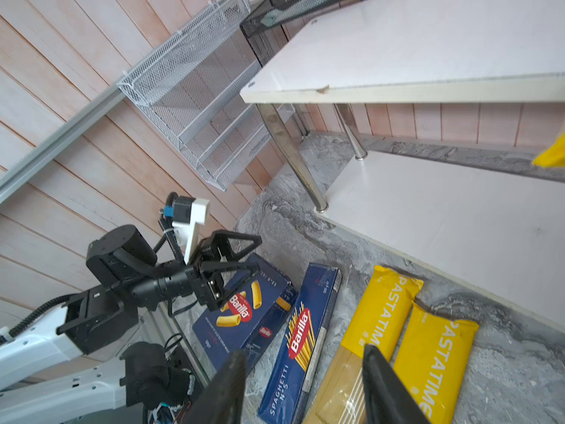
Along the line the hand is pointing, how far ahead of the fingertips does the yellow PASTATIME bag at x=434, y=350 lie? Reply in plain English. The forward offset of the yellow PASTATIME bag at x=434, y=350 from the gripper's fingertips along the approach axis is 17.4 centimeters.
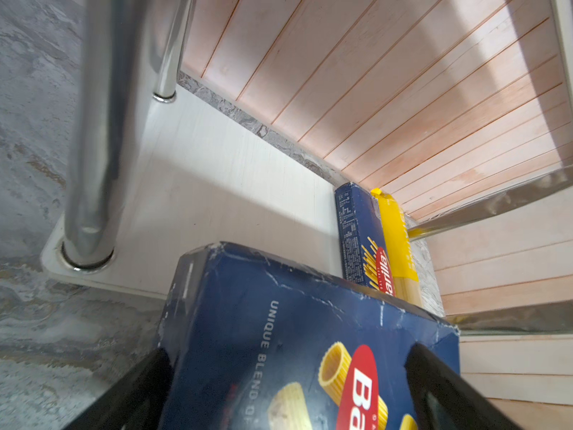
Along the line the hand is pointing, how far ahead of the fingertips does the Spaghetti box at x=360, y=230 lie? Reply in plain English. The forward offset of the Spaghetti box at x=360, y=230 from the gripper's fingertips along the approach axis is 22.1 centimeters.
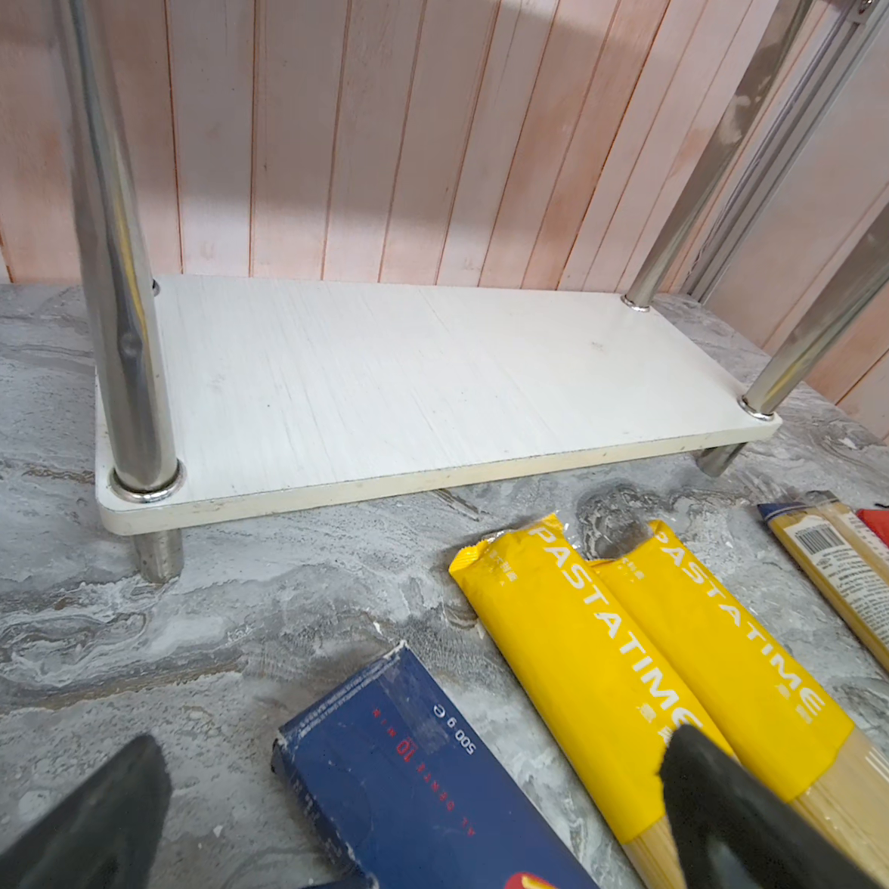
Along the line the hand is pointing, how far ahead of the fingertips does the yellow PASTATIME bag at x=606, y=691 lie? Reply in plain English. The forward offset of the yellow PASTATIME bag at x=606, y=691 from the gripper's fingertips along the approach axis is 12.2 centimeters.
